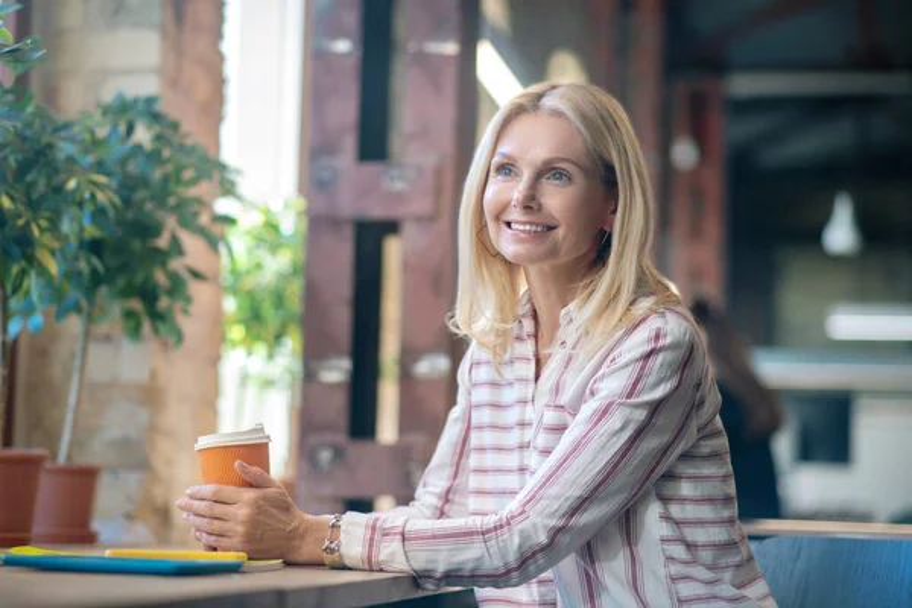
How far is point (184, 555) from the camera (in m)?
1.362
